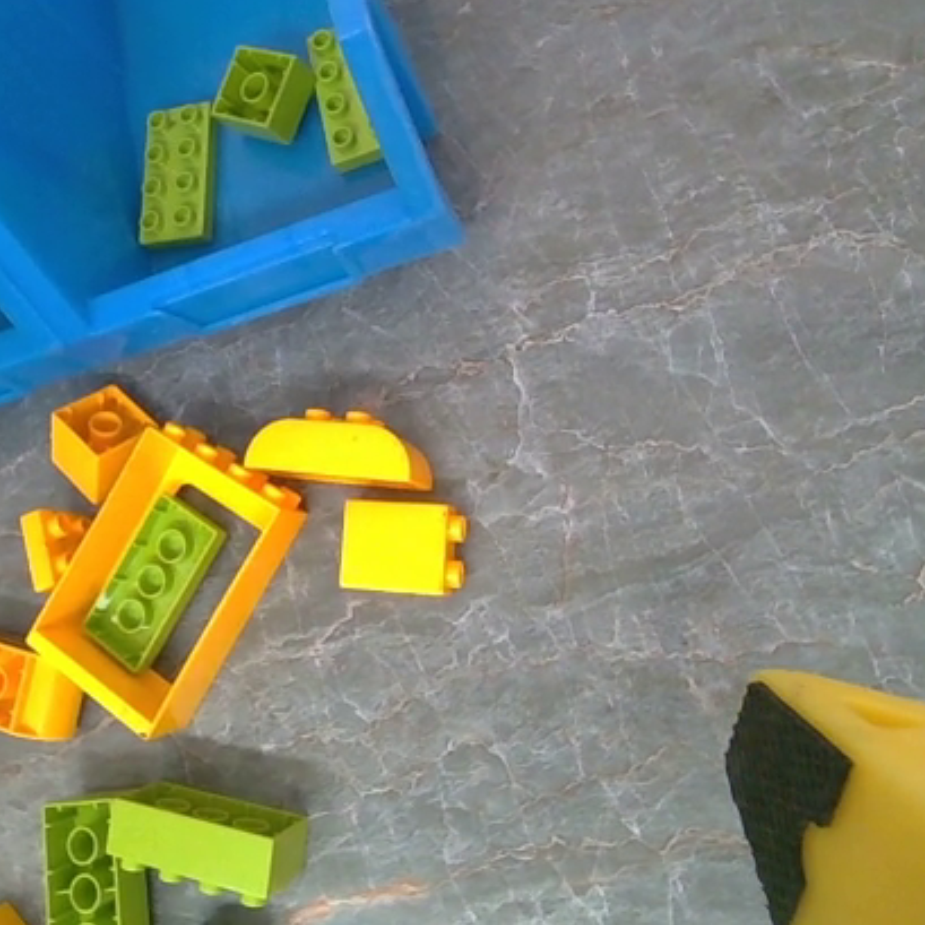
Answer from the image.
If the aim is to nudge the orange frame brick at x=173, y=457 so it ends up further from the small orange block at x=1, y=688, should the gripper contact the orange frame brick at x=173, y=457 on its right or left side from the camera's perspective? Left
Would the green brick at x=148, y=593 be on the right or left hand side of a person looking over the camera's shoulder? Left
If this photo were flipped vertically, top to bottom, would the small orange block at x=1, y=688 be on the right or left side of the orange frame brick at x=173, y=457? Left
